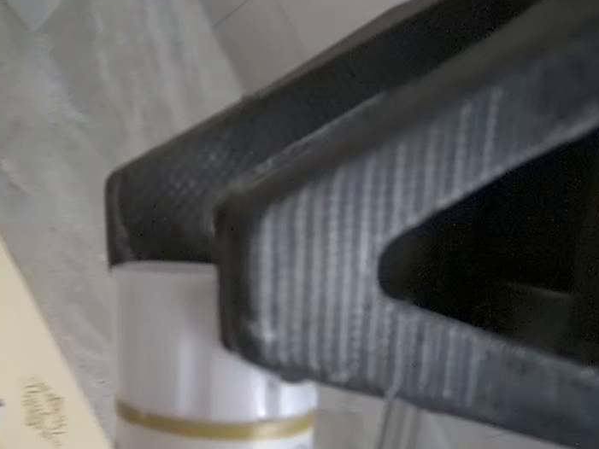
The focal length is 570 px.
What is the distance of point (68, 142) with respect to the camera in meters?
0.346

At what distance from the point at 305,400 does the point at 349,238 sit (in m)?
0.018

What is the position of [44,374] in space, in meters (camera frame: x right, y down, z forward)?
(-0.127, 0.069, 0.259)

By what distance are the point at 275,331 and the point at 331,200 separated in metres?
0.013

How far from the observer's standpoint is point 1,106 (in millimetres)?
310

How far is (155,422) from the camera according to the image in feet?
0.193

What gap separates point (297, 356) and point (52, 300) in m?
0.262

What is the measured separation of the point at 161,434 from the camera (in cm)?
5.8

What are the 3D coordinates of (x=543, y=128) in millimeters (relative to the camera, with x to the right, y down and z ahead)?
(23, -8, 67)

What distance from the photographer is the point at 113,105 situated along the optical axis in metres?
0.406

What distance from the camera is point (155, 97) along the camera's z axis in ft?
1.506

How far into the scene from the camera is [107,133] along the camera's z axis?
385 millimetres

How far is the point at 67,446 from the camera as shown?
0.828 ft

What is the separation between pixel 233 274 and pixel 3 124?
0.989ft

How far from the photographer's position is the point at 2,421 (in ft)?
0.747

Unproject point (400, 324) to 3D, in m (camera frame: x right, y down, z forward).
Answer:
(0.010, 0.011, 0.064)
